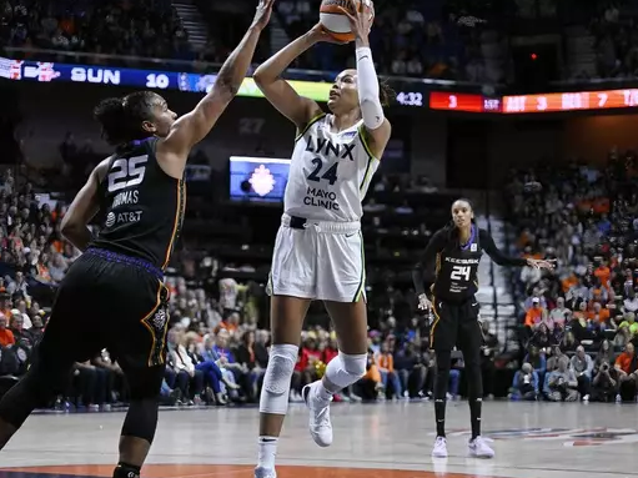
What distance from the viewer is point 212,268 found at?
25359 millimetres

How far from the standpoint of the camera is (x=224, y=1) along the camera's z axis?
3159cm

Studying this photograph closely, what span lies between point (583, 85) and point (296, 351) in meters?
25.1

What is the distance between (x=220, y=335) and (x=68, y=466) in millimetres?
11916

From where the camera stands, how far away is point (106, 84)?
26.0 metres

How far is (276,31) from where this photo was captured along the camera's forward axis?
30.6 meters

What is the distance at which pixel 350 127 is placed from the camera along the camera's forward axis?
21.3ft

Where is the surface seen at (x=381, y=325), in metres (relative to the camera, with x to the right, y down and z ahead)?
(1.34, 1.84, 24.34)

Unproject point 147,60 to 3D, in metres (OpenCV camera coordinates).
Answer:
(-3.99, -4.16, 26.42)

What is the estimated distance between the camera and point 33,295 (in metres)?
19.6

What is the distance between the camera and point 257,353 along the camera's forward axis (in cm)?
1997

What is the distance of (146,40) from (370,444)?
1934 centimetres

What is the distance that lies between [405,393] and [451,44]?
13.0 m

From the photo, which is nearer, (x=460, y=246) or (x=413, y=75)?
(x=460, y=246)

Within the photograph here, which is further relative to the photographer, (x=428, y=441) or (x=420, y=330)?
(x=420, y=330)

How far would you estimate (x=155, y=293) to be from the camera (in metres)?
5.08

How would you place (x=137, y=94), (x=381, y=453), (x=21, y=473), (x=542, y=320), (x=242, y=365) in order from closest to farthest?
1. (x=137, y=94)
2. (x=21, y=473)
3. (x=381, y=453)
4. (x=242, y=365)
5. (x=542, y=320)

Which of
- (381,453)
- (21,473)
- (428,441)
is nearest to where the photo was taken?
(21,473)

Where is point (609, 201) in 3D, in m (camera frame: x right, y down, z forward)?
(7.37, -0.95, 28.89)

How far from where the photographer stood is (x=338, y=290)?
6214 mm

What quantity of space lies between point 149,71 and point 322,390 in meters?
20.4

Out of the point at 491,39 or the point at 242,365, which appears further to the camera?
the point at 491,39

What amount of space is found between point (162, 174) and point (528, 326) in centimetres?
1867
